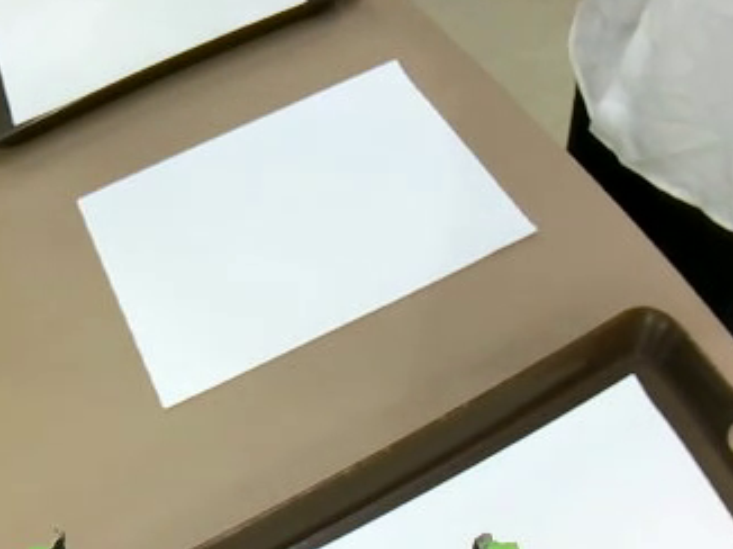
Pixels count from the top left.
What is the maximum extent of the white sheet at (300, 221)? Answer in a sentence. Lengthwise, the white sheet at (300, 221) comes in at around 294 millimeters.
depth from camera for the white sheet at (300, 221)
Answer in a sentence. The camera sees the white sheet at (300, 221) at a depth of 603 millimeters.
